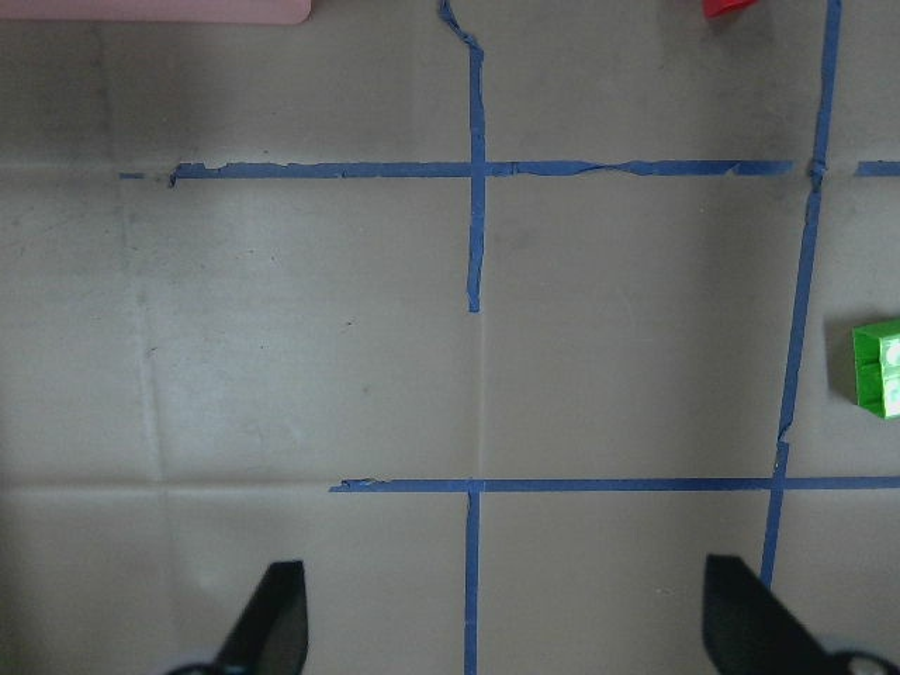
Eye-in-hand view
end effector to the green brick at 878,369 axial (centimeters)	30.3
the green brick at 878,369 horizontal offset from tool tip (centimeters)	right 29.0
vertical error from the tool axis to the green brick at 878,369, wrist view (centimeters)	up 0.7
